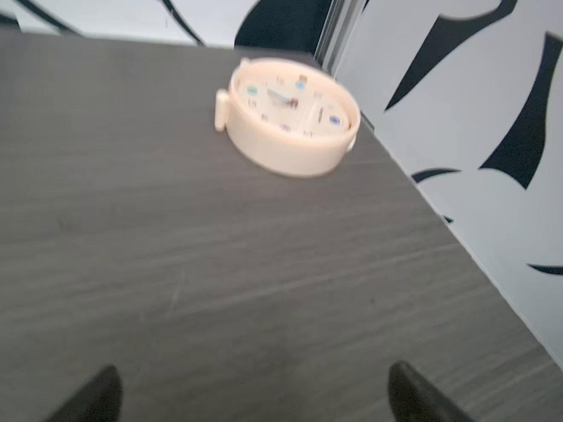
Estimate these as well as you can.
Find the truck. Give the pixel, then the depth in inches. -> I can't tell, because I don't see any truck.
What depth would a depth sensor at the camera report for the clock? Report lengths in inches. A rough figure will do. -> About 10 in.
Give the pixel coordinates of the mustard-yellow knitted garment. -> I can't answer that: there isn't a mustard-yellow knitted garment in the photo.
